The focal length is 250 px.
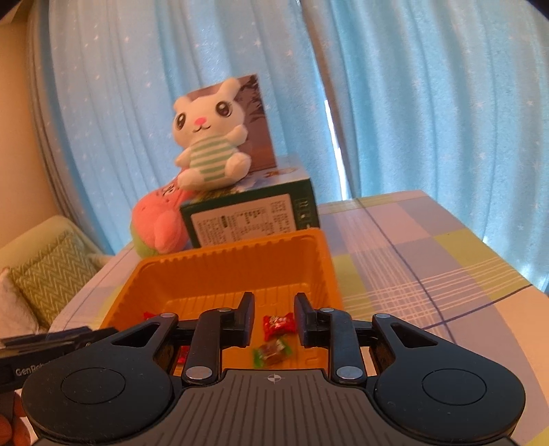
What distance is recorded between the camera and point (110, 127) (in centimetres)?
79.9

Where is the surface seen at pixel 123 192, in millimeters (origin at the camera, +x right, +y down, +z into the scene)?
(-649, -191, 966)

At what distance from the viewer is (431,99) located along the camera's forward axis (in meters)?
0.463

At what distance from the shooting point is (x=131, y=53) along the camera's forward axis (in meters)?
0.580

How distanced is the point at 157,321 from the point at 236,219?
0.969 ft

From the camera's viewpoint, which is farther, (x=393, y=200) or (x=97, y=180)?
(x=97, y=180)

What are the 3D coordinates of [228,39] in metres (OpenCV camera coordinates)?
(-0.126, -0.549, 0.551)

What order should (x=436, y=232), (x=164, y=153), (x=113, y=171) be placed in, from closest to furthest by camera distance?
(x=436, y=232) → (x=164, y=153) → (x=113, y=171)

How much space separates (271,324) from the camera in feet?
0.877

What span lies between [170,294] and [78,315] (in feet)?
0.753

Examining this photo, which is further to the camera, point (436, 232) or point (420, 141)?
point (420, 141)

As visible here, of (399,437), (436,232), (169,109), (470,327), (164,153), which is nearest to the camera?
(399,437)

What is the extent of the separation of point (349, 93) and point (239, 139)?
0.318 metres

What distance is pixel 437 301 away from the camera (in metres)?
0.252

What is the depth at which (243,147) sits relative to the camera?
431mm

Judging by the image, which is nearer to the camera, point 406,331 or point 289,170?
point 406,331

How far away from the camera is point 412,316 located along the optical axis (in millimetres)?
247

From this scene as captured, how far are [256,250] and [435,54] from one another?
24.63 inches

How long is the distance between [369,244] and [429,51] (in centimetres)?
50.7

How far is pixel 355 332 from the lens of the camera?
0.077 meters

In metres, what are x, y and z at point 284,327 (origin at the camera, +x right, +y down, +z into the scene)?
(0.012, 0.096, 0.261)

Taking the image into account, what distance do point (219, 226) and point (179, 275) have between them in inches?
3.66

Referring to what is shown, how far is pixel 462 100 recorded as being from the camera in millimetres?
432
